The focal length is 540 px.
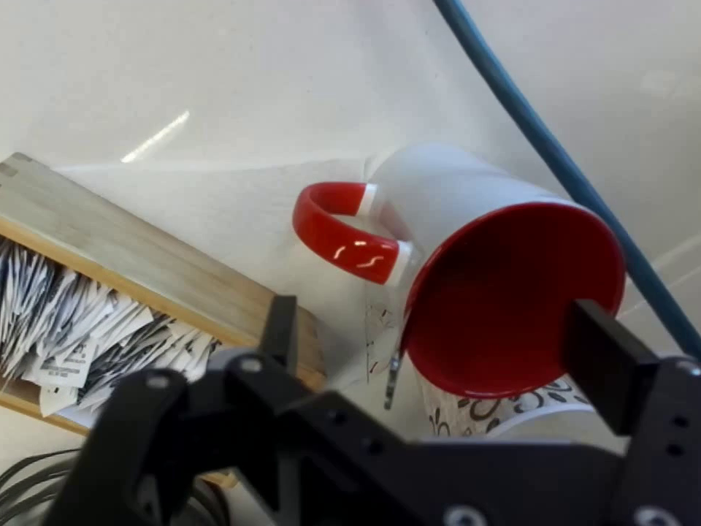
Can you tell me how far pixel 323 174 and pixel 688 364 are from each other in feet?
0.66

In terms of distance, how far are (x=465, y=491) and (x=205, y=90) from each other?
0.23 m

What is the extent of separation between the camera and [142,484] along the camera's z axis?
82mm

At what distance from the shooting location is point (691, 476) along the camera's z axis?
0.08m

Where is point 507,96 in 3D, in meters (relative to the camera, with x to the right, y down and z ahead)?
(0.062, -0.066, 0.214)

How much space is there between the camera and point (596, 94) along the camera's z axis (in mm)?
295

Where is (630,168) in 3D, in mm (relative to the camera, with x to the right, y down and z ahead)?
(163, -55, 320)

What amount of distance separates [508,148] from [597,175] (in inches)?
2.42

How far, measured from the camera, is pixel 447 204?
8.04 inches

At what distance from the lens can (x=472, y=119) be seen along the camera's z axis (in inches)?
11.34

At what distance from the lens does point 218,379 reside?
118mm

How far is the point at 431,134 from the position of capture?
288 millimetres

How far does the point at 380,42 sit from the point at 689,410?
0.711 feet

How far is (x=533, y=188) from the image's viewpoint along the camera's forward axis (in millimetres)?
206

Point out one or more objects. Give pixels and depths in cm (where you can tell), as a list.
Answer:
- spoon handle [393, 380]
- mug [441, 191]: 21.9 cm

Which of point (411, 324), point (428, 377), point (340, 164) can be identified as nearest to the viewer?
point (411, 324)

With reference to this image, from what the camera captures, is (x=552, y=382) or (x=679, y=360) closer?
(x=679, y=360)

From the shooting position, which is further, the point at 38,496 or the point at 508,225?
the point at 38,496
